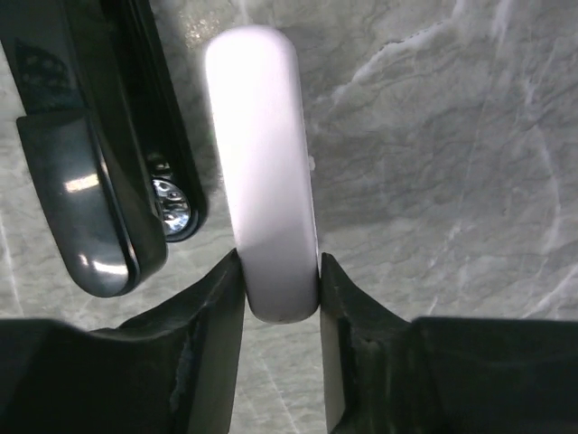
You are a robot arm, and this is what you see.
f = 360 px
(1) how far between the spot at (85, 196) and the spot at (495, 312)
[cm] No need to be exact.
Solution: approx 20 centimetres
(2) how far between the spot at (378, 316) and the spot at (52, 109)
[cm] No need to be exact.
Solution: approx 11 centimetres
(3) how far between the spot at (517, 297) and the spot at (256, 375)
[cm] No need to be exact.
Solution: approx 16 centimetres
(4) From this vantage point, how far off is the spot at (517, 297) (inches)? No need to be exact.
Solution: It's 7 inches away.
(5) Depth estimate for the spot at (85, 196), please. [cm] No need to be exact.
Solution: Somewhere near 11 centimetres.
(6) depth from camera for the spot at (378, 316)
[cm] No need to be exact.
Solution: About 8 centimetres from the camera.
